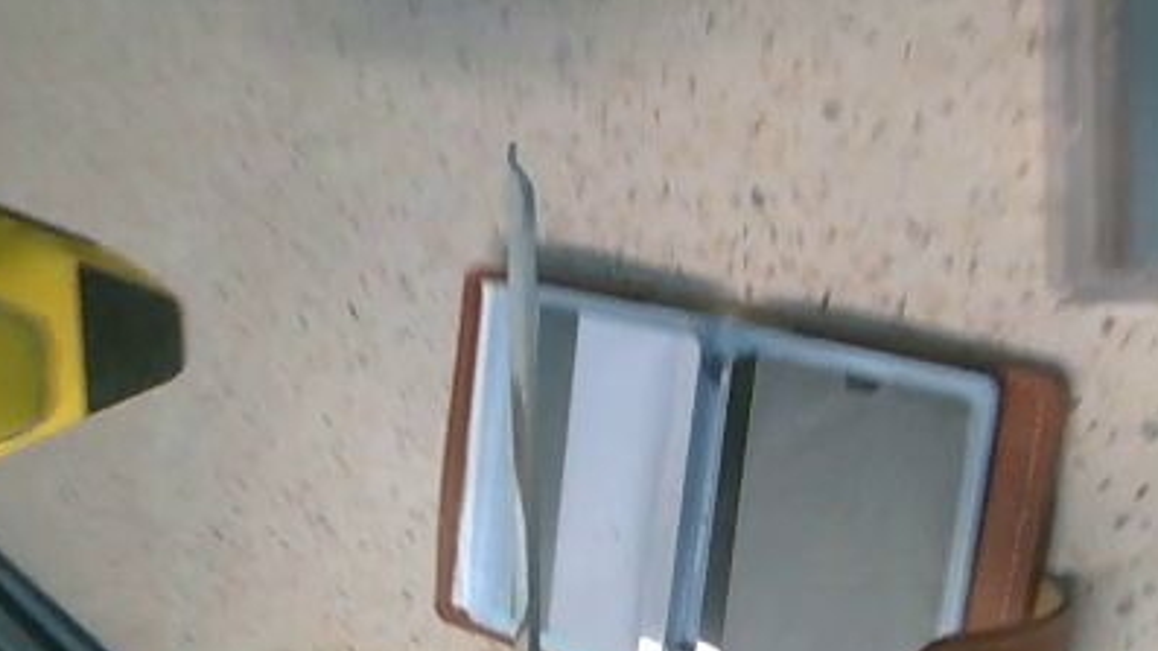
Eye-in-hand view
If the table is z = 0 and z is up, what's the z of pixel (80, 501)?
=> 0.0 centimetres.
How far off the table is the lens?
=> 23.3 centimetres.
